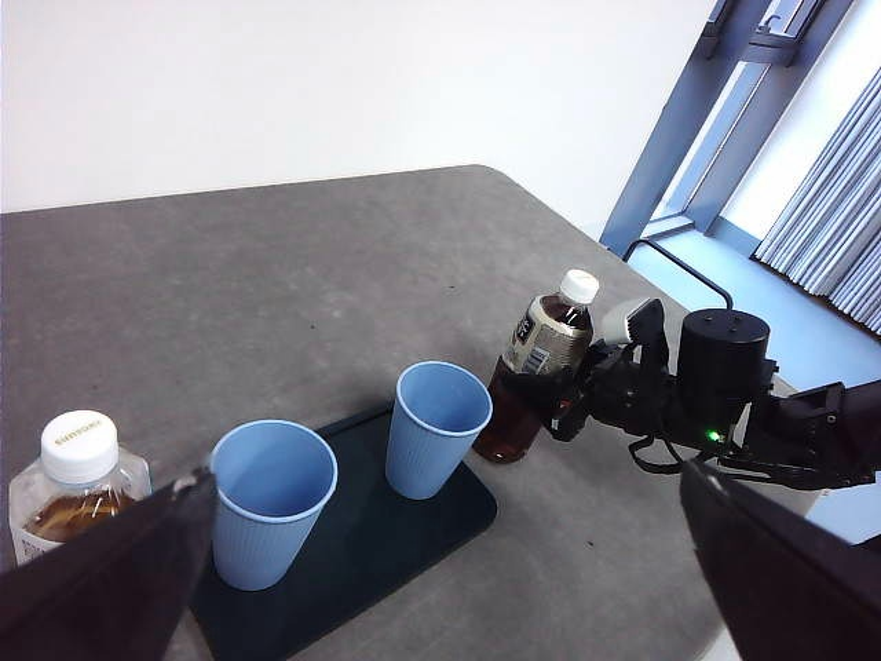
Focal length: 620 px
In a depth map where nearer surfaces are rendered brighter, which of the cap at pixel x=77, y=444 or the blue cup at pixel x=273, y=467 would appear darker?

the blue cup

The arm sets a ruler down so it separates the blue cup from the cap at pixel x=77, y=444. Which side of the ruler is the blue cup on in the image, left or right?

right

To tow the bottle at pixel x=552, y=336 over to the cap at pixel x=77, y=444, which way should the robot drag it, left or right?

left

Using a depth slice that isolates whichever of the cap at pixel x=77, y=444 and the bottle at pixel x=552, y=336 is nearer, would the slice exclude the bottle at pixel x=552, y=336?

yes

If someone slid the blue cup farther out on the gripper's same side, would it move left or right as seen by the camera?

left

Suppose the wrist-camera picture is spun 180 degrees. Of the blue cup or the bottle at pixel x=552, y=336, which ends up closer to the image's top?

the blue cup

